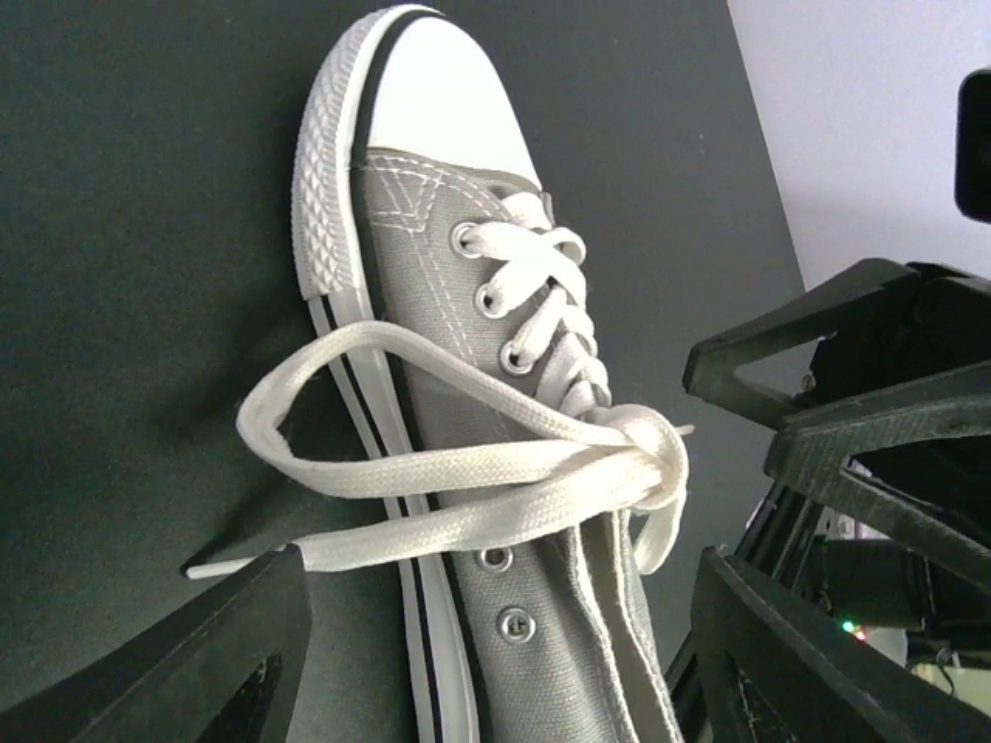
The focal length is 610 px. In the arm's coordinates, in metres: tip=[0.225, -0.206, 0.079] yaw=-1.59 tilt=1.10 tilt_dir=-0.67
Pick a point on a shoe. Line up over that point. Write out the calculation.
Shoe: at (435, 262)
Where the gripper would land: (337, 585)
Error right in the image ~ 0.013 m
Error up in the image ~ 0.075 m
Image right, in the arm's axes = (cos(yaw), sin(yaw)) = (cos(-1.59), sin(-1.59)) = (-0.019, -1.000)
Image up, in the arm's axes = (-sin(yaw), cos(yaw)) = (1.000, -0.019)
Move = error right * image right + error up * image up = 0.013 * (-0.019, -1.000) + 0.075 * (1.000, -0.019) = (0.075, -0.014) m
New position = tip + move = (0.225, -0.206) + (0.075, -0.014) = (0.300, -0.220) m
Length of the move = sqrt(0.075**2 + (-0.014)**2) = 0.076 m
Lined up to begin with (within 0.02 m)? 0.076 >= 0.02, so no
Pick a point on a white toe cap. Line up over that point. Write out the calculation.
White toe cap: at (442, 101)
Where the gripper would land: (337, 585)
Error right in the image ~ 0.012 m
Error up in the image ~ 0.124 m
Image right, in the arm's axes = (cos(yaw), sin(yaw)) = (cos(-1.59), sin(-1.59)) = (-0.019, -1.000)
Image up, in the arm's axes = (-sin(yaw), cos(yaw)) = (1.000, -0.019)
Move = error right * image right + error up * image up = 0.012 * (-0.019, -1.000) + 0.124 * (1.000, -0.019) = (0.124, -0.014) m
New position = tip + move = (0.225, -0.206) + (0.124, -0.014) = (0.349, -0.220) m
Length of the move = sqrt(0.124**2 + (-0.014)**2) = 0.125 m
Lined up to begin with (within 0.02 m)? 0.125 >= 0.02, so no
